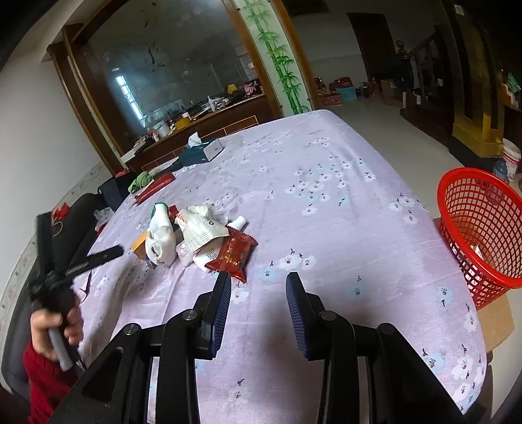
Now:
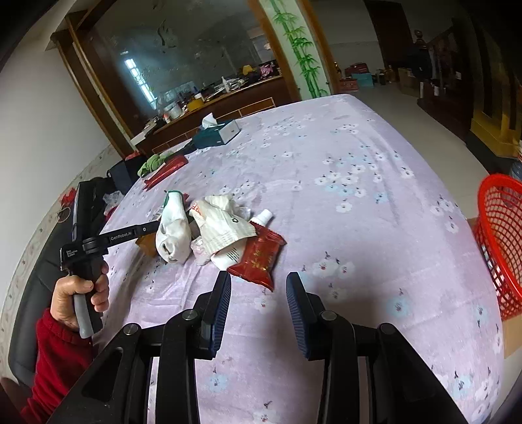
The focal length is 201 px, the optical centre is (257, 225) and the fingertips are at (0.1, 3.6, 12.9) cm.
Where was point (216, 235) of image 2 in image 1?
[195, 235]
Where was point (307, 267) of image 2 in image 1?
[274, 262]
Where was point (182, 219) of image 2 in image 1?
[167, 225]
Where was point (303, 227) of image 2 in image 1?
[272, 230]
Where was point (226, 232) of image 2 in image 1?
[203, 232]
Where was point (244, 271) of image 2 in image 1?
[219, 266]
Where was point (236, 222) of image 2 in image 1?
[212, 224]
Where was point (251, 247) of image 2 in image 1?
[225, 246]
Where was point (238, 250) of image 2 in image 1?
[216, 250]
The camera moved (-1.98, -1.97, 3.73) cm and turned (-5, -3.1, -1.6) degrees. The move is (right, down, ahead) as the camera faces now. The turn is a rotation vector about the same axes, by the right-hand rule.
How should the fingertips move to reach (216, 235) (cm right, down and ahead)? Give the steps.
Same point in image 1: (195, 235)
Lens distortion: small
Corrected for the turn = (195, 235) rotated by (5, 3.1, 1.6) degrees = (207, 216)
Shift in y = 216 - 235 = -19 px
Pixels from centre = 216 - 225 = -9 px
Depth = (focal length * move down - pixels from centre * move ahead) / shift = (201 * (-1.97) - (-9) * 3.73) / (-19) = (-395.97 - (-33.57)) / (-19) = -362.4 / (-19) = 19.1 cm
Right of the camera = (x - centre x) * depth / focal length = (216 - 257) * 19.1 / 201 = -3.9 cm
Down from the camera = (y - centre y) * depth / focal length = (235 - 225) * 19.1 / 201 = 1.0 cm
Offset = (right, down, depth) - fingertips = (-3.9, 1.0, 19.1) - (0.1, 3.6, 12.9) = (-4.0, -2.6, 6.2) cm
Between the fingers? no
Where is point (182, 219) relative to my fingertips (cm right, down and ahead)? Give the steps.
Same point in image 1: (167, 225)
Lens distortion: too large to triangulate
Depth by eye: about 25.4 cm
Right of the camera: about -9.9 cm
Down from the camera: about -0.8 cm
Offset = (right, down, depth) - fingertips = (-9.9, -0.8, 25.4) - (0.1, 3.6, 12.9) = (-10.0, -4.4, 12.5) cm
Between the fingers? no
